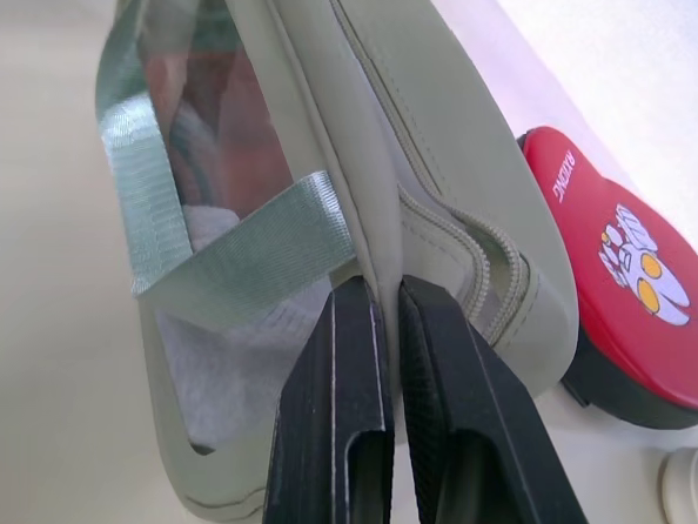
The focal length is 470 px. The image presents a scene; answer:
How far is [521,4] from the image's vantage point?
25.85 inches

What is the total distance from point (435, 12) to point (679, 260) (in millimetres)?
316

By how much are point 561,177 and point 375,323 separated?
0.313m

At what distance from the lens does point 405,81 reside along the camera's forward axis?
14.1cm

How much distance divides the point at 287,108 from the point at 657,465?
37.1 cm

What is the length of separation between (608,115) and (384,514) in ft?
2.425

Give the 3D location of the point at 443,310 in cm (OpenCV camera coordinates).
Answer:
(1.5, 0.8, 7.6)

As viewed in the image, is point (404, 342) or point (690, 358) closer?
point (404, 342)

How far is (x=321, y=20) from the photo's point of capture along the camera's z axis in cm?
11.5

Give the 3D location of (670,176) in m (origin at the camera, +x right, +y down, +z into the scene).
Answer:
(0.454, -0.120, 0.666)

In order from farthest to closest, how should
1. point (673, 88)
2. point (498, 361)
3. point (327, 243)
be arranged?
point (673, 88), point (327, 243), point (498, 361)

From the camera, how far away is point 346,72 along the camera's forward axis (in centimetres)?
10.8

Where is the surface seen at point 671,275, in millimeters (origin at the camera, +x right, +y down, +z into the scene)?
(239, 10, 349)

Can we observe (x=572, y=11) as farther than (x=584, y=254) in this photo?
Yes

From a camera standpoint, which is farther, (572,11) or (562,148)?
(572,11)

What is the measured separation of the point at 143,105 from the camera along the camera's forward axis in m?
0.171

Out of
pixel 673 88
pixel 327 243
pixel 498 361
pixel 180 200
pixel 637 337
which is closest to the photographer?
pixel 498 361

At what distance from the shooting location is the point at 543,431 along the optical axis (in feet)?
0.200

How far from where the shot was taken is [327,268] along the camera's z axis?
0.331 ft

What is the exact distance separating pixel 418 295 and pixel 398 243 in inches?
0.56

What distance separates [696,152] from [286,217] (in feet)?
2.413

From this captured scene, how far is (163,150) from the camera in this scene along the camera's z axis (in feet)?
0.536

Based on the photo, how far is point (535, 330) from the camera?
0.112 meters
